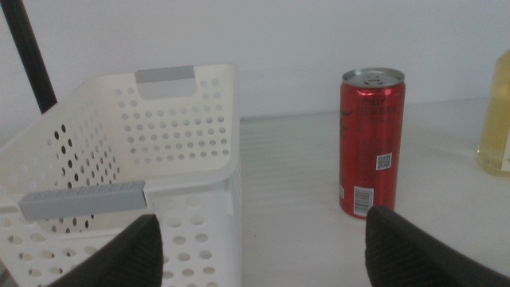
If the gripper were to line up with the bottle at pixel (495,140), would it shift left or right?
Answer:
Right
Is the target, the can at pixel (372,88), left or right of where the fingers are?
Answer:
Right
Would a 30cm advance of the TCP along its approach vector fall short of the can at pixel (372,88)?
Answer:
Nope
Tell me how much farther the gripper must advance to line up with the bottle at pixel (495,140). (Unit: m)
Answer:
0.285m
